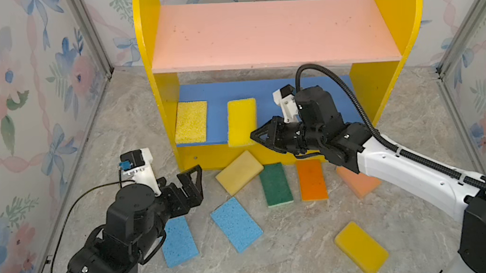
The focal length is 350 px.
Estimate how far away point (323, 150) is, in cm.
64.7
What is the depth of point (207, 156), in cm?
99.4
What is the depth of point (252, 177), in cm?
94.8
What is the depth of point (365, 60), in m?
0.693
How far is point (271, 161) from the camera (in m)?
0.976
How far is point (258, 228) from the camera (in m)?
0.866
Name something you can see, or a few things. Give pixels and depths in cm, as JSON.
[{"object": "orange scrub sponge", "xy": [312, 176], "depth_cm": 96.2}, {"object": "pink upper shelf board", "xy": [359, 38], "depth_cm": 88.6}, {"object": "dark green scrub sponge", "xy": [273, 179], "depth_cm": 94.6}, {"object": "pale yellow sponge", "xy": [245, 168], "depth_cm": 96.1}]
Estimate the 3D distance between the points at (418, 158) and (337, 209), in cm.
42.7
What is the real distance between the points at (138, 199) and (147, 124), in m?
0.586
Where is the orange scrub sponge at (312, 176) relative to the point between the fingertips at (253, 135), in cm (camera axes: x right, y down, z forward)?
16.1, 12.4, 14.8
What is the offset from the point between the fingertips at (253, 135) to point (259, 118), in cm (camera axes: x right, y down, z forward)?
1.4, -4.0, 1.8
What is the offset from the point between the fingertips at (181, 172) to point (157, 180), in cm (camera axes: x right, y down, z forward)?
-4.8, 1.3, -0.8
